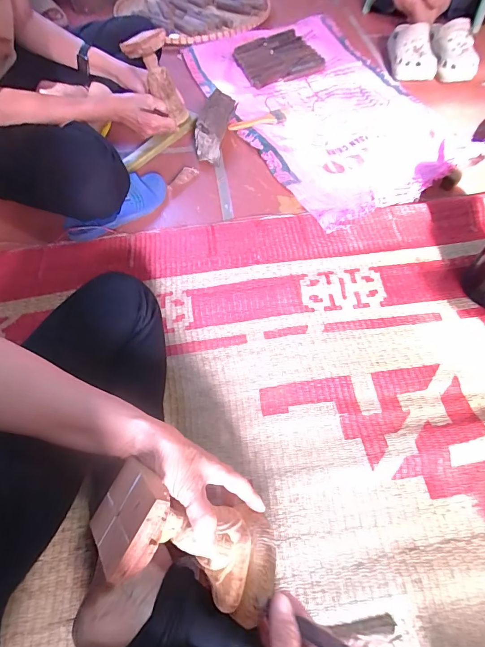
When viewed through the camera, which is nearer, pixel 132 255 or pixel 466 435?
pixel 466 435

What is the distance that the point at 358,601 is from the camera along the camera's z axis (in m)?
0.405

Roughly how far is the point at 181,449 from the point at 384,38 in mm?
1366

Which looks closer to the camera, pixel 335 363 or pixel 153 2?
pixel 335 363

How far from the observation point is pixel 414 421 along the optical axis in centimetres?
50.7

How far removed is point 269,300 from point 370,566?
39.1cm

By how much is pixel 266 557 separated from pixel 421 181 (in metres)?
0.719

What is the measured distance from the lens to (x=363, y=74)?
0.955 meters

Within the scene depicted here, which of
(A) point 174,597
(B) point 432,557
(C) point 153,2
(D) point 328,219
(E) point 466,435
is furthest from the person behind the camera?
(C) point 153,2

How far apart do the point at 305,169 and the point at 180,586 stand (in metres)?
0.753

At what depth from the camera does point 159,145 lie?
82.4 cm

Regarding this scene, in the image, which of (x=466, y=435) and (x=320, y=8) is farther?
(x=320, y=8)

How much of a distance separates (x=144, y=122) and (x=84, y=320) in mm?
491

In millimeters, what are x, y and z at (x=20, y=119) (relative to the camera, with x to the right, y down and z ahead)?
(-411, -378, 665)

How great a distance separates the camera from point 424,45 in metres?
0.905

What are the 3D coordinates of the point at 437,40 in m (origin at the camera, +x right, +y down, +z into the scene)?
(0.492, -0.712, 0.904)

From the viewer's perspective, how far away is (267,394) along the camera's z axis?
53.8 cm

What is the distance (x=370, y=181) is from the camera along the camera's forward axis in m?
0.738

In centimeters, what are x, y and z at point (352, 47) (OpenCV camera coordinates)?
(31.0, -77.6, 101.0)

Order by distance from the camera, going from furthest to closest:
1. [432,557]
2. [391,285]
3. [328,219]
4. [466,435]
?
[328,219], [391,285], [466,435], [432,557]

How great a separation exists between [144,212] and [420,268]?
53.0 cm

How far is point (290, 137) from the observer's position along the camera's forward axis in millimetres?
838

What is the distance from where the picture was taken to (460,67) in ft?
2.965
